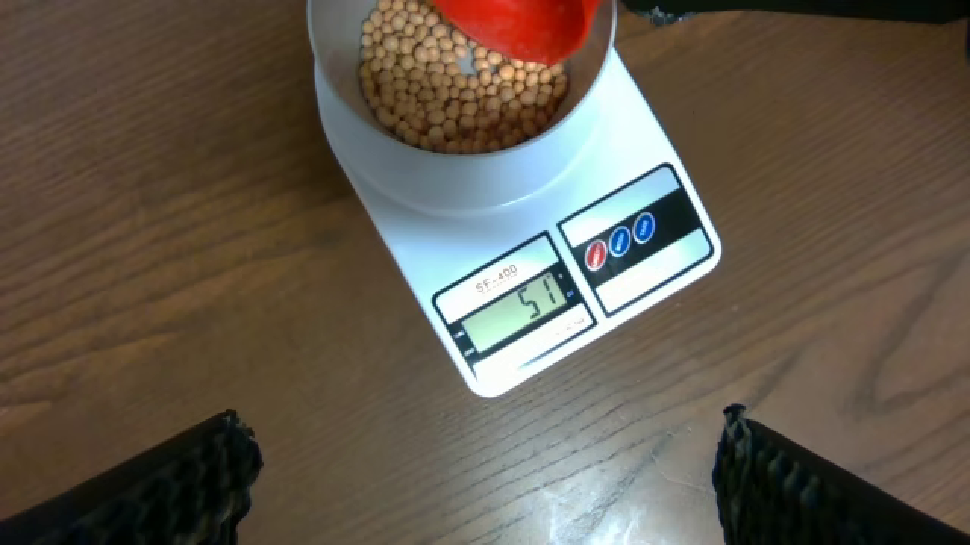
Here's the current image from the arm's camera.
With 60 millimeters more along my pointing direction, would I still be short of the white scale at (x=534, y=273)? yes
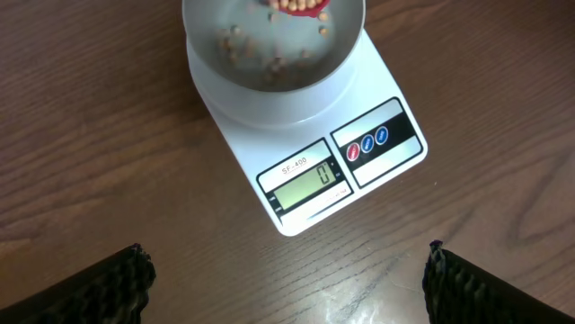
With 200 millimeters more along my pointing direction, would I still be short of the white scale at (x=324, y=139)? no
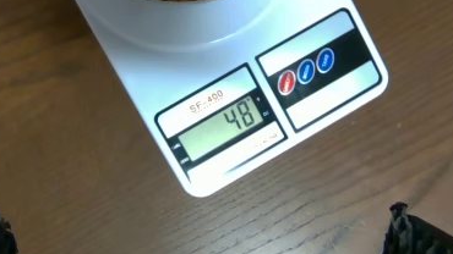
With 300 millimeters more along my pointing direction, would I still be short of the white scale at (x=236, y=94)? no
